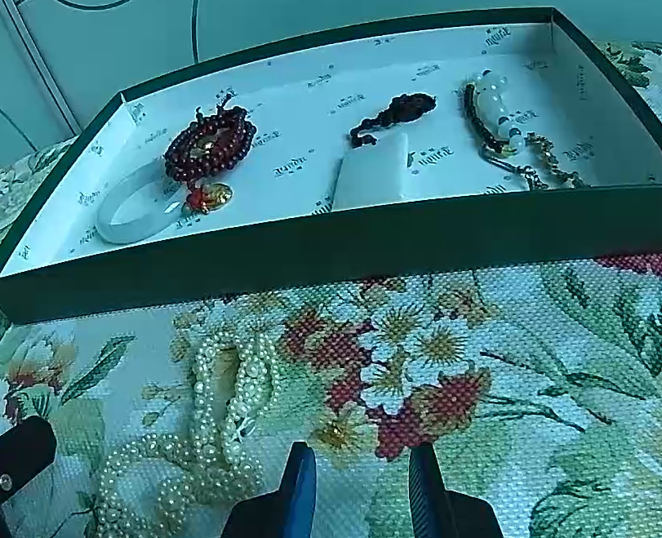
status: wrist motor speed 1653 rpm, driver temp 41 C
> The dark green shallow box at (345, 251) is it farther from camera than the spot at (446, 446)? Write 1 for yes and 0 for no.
1
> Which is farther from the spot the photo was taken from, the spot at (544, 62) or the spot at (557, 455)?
spot at (544, 62)
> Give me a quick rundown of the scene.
A shallow open box with a white printed lining sits on a flower-patterned cloth, holding bracelets, a pale bangle and a pendant-like white piece. A bundle of pearl-like bead strands lies on the cloth in front of it. Two dark gripper fingers poke in from the bottom of the view.
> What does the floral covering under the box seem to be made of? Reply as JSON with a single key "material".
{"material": "woven fabric"}
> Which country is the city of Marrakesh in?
Marrakesh is in Morocco.
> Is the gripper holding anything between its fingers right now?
No, there's nothing between the gripper fingers.
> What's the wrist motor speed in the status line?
The wrist motor speed is 1653 rpm.
